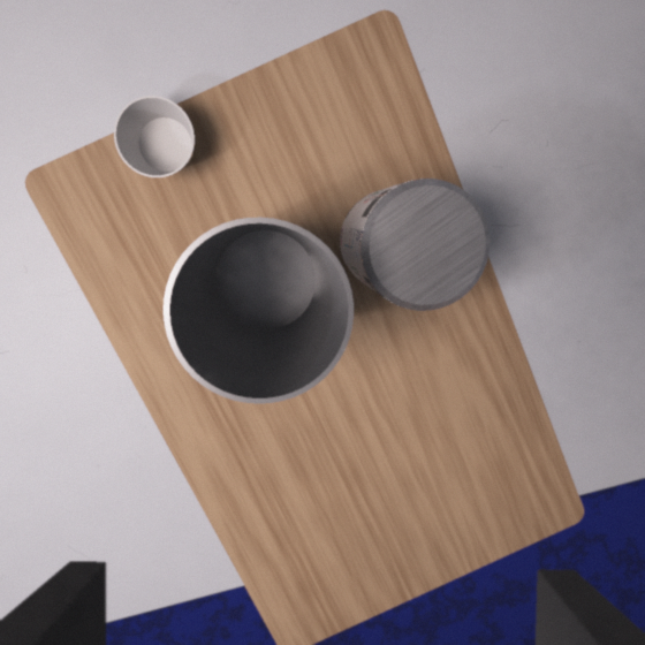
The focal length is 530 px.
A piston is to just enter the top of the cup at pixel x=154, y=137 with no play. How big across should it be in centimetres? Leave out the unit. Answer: 5
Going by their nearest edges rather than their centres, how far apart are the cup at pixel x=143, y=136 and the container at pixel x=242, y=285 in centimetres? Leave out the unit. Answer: 5
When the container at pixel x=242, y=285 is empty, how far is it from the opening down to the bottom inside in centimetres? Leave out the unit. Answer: 15
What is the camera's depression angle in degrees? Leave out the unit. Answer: 78
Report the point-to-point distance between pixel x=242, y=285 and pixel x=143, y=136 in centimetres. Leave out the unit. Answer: 12
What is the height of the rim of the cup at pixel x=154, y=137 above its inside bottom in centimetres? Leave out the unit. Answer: 4
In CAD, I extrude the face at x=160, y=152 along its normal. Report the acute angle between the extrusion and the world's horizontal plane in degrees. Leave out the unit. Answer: 90
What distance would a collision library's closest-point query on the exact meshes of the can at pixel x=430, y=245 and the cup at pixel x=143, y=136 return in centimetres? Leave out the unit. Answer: 11
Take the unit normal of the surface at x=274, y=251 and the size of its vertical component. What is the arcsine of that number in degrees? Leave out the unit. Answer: 90
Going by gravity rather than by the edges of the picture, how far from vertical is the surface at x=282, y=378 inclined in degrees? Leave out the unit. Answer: 1
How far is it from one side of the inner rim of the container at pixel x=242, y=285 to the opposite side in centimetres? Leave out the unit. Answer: 9
